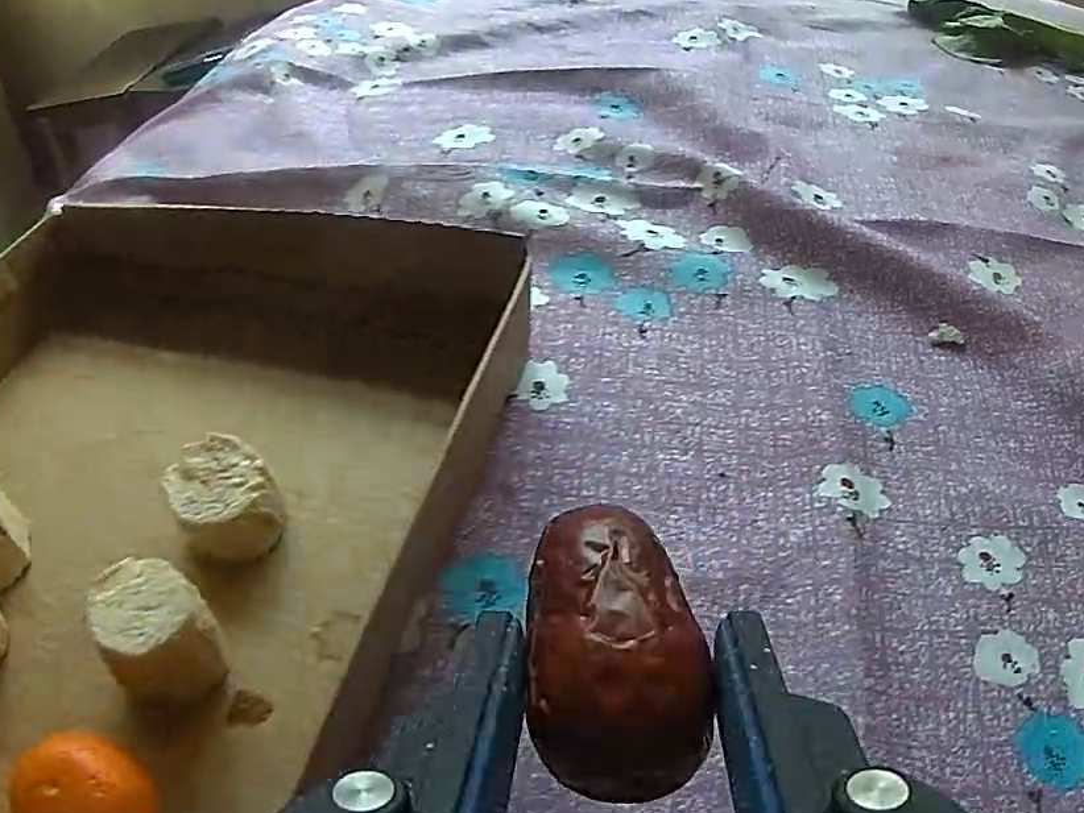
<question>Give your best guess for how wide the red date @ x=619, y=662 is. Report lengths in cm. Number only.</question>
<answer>2.6</answer>
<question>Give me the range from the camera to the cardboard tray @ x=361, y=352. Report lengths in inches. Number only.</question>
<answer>9.7</answer>
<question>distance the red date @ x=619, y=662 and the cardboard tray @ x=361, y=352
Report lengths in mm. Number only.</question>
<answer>171</answer>
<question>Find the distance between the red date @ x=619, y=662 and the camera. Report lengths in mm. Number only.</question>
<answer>108</answer>
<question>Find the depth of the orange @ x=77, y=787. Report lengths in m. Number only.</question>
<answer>0.119</answer>
